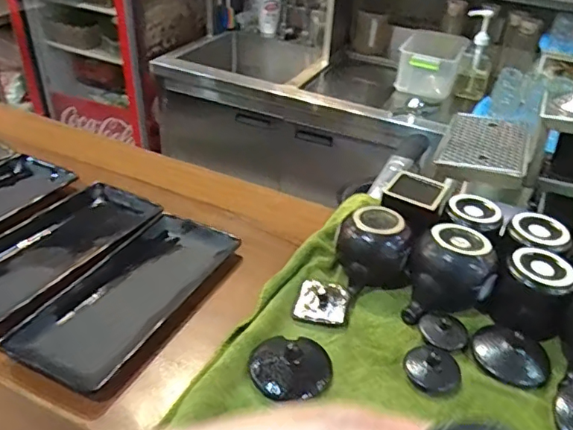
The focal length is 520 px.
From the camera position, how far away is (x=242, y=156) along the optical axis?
2.085 meters

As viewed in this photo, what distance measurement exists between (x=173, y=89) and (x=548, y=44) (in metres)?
1.350

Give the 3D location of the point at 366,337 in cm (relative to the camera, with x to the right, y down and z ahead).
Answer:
(6.8, 10.4, 44.3)

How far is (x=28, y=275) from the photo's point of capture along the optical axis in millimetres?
485

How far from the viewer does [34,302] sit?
0.448m

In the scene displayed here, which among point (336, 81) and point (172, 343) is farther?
point (336, 81)

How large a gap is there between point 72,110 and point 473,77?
1832mm

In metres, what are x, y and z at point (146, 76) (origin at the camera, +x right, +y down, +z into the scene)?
(-0.569, -0.564, 2.151)

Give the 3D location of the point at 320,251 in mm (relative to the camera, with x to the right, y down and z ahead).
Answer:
(33, 36, 510)

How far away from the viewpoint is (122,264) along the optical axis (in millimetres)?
502

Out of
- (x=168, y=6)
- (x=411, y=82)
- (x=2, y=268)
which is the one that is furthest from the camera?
(x=168, y=6)

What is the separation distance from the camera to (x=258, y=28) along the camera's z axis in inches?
91.94

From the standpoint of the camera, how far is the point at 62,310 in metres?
0.450

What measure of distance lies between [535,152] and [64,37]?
7.286ft

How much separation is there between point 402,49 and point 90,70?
1632mm

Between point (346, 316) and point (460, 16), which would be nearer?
point (346, 316)

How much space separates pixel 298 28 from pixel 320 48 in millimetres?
312

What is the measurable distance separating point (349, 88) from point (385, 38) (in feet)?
1.159

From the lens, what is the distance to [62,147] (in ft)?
2.512

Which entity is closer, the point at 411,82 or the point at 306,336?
the point at 306,336

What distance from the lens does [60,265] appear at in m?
0.496

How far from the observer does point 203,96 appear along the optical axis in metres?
2.040

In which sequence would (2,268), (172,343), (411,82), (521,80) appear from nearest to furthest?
(172,343)
(2,268)
(521,80)
(411,82)
